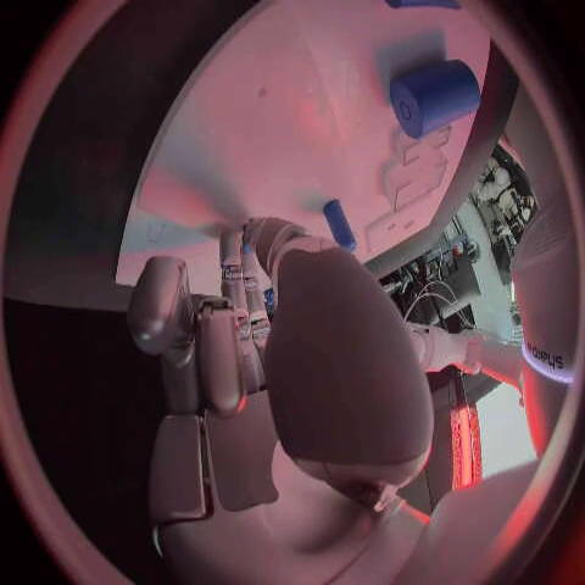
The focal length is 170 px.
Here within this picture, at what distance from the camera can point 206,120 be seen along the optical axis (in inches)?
2.23

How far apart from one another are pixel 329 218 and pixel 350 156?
44 millimetres

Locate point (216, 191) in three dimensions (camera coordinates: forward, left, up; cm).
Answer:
(9.4, 4.7, 5.2)

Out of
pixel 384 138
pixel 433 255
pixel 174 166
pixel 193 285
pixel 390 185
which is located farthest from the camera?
pixel 433 255

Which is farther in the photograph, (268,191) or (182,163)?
(268,191)

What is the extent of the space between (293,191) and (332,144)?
4.1 centimetres

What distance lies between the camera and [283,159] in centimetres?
9.1

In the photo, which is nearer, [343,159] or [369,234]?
[343,159]

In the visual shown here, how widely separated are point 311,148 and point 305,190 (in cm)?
3.2

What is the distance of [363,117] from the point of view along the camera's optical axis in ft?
0.247

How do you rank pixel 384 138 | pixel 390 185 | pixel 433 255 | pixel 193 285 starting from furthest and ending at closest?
pixel 433 255 > pixel 193 285 > pixel 390 185 > pixel 384 138

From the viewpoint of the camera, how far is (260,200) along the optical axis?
0.373 ft

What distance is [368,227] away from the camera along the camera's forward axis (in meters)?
0.204

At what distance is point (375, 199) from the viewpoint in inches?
6.03

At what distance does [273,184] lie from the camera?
106mm

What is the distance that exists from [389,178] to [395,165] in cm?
1.6

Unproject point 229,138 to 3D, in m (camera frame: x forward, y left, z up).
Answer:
(0.069, 0.031, 0.065)

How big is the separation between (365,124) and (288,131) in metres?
0.053

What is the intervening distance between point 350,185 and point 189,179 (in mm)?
126

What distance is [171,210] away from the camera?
0.090 metres

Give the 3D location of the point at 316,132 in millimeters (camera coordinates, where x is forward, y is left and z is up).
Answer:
(81, -17, 77)

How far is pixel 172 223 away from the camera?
0.100 meters
